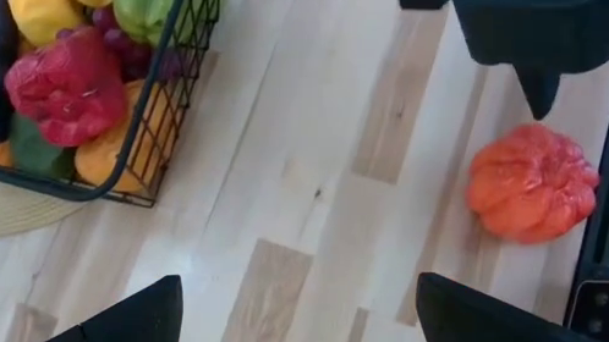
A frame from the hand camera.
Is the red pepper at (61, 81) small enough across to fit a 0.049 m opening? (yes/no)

No.

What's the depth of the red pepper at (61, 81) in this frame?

0.238 m.

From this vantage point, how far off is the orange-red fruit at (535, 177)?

0.252 m.

